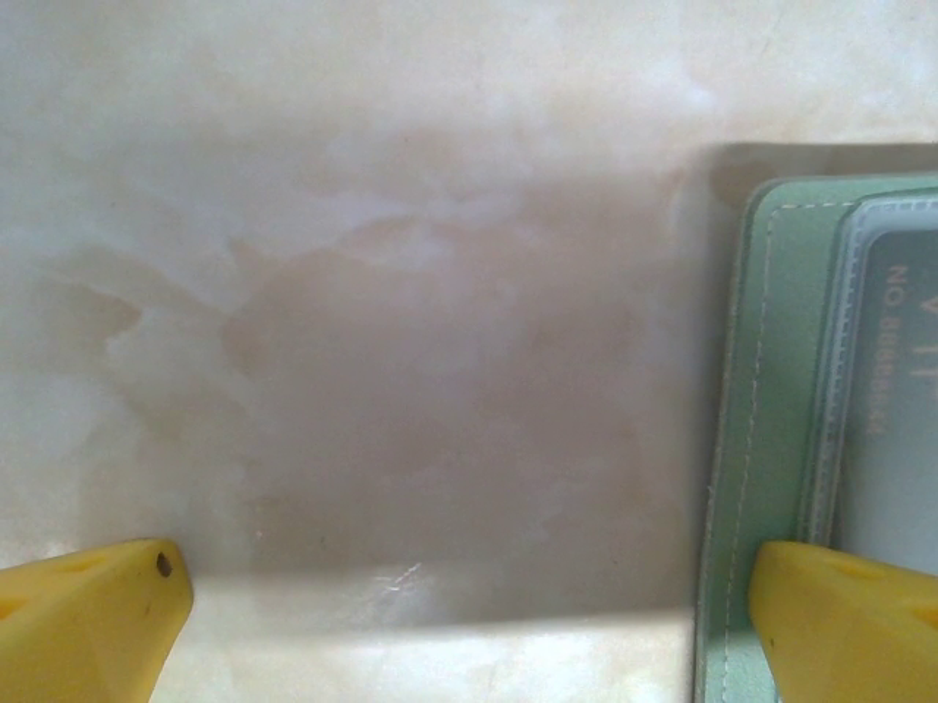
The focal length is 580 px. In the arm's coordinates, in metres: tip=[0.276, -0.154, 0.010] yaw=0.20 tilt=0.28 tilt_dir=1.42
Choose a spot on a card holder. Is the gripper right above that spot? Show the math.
Card holder: pixel (755, 440)
Where the gripper would land: (464, 564)
Offset right in the picture: about 0.042 m
Offset up in the picture: about 0.023 m
Picture right, in the arm's axes = (cos(yaw), sin(yaw)) = (cos(0.20), sin(0.20)) = (0.980, 0.199)
Picture up, in the arm's axes = (-sin(yaw), cos(yaw)) = (-0.199, 0.980)
Move = offset right * picture right + offset up * picture up = 0.042 * (0.980, 0.199) + 0.023 * (-0.199, 0.980) = (0.037, 0.031) m
Target = tip + move = (0.276, -0.154) + (0.037, 0.031) = (0.313, -0.123) m
Length of the move = sqrt(0.037^2 + 0.031^2) = 0.048 m
Lined up (within 0.02 m)? 0.048 >= 0.02, so no
